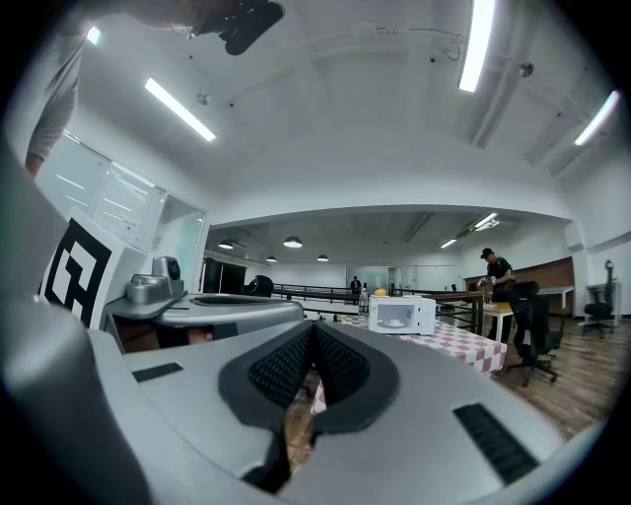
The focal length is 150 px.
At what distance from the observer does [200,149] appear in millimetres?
2243

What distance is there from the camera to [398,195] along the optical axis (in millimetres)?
1819

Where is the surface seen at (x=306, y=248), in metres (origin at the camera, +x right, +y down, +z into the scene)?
(-0.449, -0.013, 6.096)

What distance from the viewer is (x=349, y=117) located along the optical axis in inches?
79.42

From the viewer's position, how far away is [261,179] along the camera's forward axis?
2.620 meters

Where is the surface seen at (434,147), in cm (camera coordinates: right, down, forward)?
(192.7, -166.0, 178.6)

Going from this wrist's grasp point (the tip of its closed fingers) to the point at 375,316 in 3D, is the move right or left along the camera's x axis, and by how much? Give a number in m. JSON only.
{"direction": "right", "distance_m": 0.417}

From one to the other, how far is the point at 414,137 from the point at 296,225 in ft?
13.589

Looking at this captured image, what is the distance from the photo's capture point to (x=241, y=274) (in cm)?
165.2

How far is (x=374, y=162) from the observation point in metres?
2.039

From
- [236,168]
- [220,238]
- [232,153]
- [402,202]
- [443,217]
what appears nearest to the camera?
[402,202]

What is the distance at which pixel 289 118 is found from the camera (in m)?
2.060

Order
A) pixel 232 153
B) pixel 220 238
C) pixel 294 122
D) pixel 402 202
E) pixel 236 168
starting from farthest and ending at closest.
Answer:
pixel 220 238 > pixel 236 168 > pixel 232 153 > pixel 294 122 > pixel 402 202

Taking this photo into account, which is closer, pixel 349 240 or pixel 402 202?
pixel 402 202

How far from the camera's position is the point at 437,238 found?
493.0 cm

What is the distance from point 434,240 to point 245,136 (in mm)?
6891

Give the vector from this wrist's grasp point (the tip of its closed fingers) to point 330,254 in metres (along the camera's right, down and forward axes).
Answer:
(0.562, 0.213, 5.858)

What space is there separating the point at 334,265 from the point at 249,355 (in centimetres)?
589.4

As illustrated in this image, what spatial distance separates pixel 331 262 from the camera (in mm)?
5904

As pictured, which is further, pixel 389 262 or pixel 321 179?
pixel 389 262

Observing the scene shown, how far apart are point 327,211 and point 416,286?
501.9 cm

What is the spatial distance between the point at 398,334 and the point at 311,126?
124.10 inches

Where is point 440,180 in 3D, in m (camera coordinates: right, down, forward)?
(1.783, -0.977, 1.684)

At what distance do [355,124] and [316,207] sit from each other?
170.5cm

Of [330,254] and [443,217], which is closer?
[443,217]

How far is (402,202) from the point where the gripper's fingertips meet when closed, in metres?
2.134

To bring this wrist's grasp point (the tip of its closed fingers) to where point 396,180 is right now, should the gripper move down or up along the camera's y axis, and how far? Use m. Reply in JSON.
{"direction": "up", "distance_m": 1.018}
